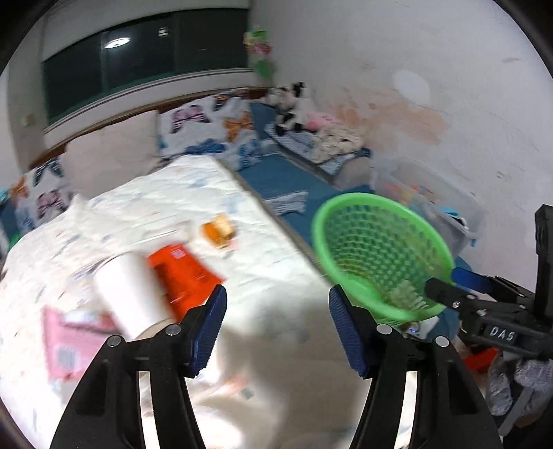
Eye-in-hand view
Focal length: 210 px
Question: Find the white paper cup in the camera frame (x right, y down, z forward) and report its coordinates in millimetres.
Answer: (-136, 56, 165)

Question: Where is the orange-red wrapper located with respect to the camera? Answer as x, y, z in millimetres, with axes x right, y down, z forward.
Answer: (-112, 47, 239)

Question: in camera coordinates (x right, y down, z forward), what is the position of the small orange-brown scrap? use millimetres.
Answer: (-80, -4, 286)

